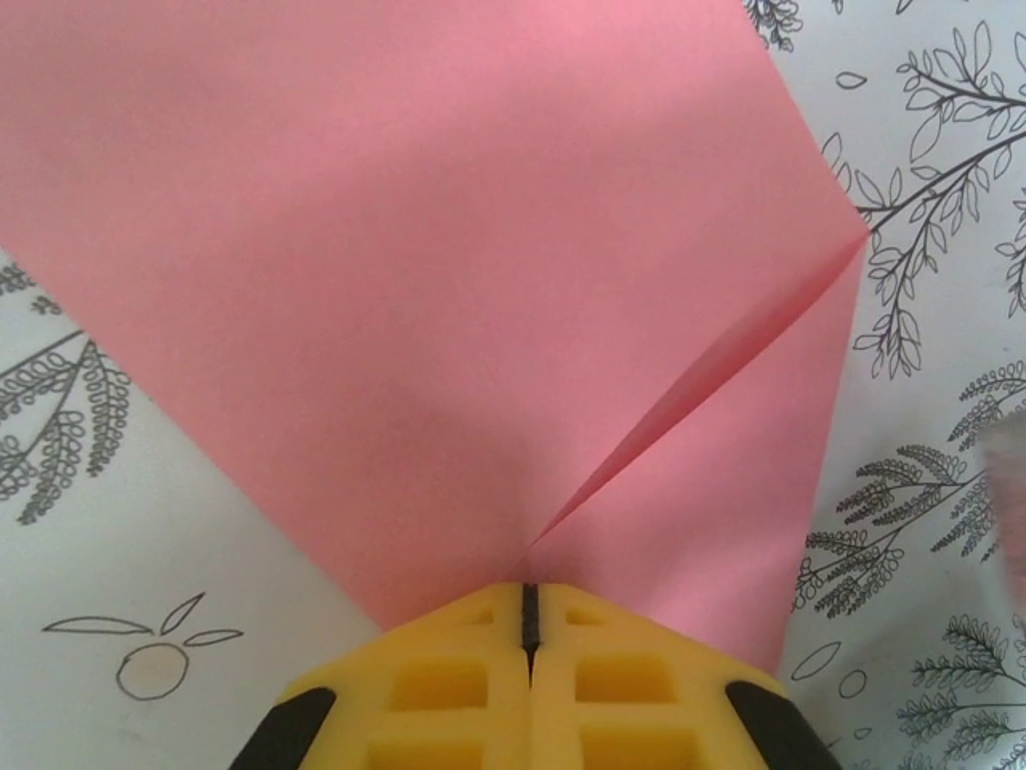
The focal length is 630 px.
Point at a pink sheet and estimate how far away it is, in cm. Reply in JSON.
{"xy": [407, 247], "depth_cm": 8.2}
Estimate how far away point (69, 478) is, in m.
0.075
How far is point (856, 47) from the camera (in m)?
0.097
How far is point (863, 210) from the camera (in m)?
0.102
